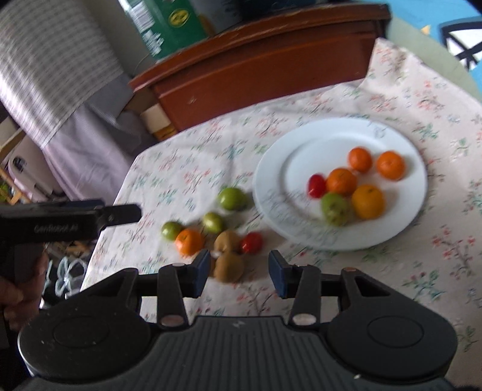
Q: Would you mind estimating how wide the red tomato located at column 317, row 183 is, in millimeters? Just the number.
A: 20
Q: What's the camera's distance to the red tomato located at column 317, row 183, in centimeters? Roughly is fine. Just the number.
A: 22
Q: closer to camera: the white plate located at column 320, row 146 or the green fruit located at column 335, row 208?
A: green fruit
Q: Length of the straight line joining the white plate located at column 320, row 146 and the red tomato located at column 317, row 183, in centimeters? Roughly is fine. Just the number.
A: 8
